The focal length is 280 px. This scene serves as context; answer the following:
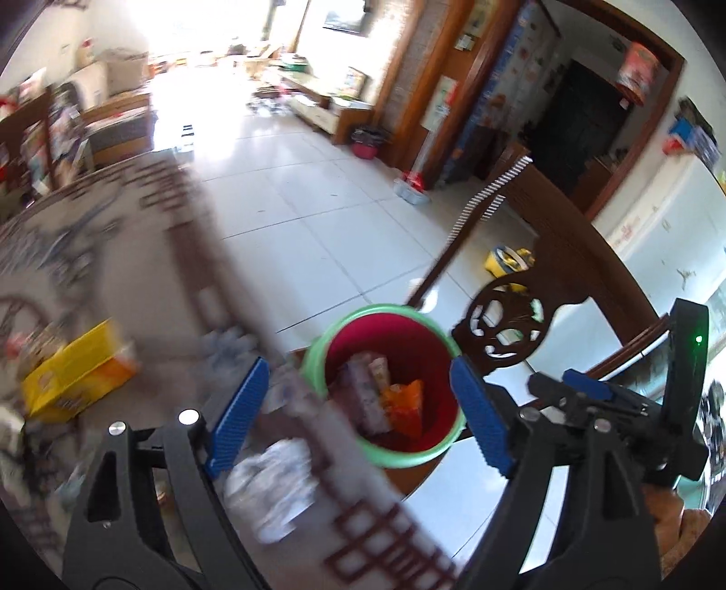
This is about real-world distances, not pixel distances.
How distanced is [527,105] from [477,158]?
0.978m

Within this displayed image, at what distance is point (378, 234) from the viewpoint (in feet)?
5.491

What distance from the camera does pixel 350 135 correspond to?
2.342 m

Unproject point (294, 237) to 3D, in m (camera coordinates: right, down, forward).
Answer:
(-0.358, -0.256, 1.458)

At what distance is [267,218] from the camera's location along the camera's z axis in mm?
1487

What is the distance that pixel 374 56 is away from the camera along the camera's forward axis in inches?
78.50

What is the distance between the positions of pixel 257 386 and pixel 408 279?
4.744ft

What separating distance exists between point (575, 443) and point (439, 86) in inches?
92.93

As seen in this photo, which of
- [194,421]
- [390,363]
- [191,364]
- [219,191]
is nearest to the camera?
[194,421]

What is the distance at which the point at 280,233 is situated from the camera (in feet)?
4.746

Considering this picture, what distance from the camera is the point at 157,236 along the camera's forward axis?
12.12 inches

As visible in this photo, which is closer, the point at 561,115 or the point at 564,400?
the point at 564,400

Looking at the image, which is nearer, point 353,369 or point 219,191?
point 353,369

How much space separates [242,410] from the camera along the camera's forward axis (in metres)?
0.086

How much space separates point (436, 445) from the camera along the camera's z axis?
323 millimetres

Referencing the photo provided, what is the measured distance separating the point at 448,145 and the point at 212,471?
2.315 metres

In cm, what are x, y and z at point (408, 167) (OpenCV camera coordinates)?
(41.3, -101.5, 225.2)
